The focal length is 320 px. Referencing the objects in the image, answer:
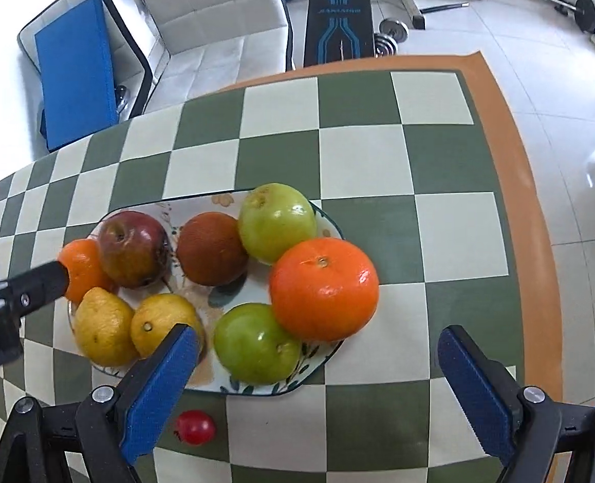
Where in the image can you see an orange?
(324,289)

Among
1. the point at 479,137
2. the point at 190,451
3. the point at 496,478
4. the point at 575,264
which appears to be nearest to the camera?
the point at 496,478

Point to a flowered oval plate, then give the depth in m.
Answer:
[216, 378], 0.218 m

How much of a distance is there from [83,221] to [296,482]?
35.4cm

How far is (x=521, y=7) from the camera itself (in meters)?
1.230

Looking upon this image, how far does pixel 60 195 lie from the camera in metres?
0.345

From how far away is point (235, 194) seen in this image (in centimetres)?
25.3

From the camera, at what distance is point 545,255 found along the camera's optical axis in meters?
0.211

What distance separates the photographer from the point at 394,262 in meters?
0.239

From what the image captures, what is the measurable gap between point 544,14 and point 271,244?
2.433m

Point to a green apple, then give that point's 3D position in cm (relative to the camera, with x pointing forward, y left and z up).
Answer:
(277, 222), at (19.9, 1.3, 1.2)

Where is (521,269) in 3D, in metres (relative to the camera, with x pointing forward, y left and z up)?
(0.214, -0.184, -0.024)

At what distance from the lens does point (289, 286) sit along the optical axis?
174mm

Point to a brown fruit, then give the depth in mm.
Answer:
[213, 247], 212 mm

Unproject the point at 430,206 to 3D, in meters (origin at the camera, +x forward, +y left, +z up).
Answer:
(0.247, -0.111, 0.030)

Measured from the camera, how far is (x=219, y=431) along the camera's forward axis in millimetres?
224

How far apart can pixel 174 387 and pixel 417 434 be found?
194 mm

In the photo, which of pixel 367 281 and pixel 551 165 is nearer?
pixel 367 281

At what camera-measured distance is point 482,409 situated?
0.223ft

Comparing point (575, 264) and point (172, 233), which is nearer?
point (172, 233)

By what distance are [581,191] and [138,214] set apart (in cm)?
143.0

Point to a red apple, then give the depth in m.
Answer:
(133, 247), 0.222 m
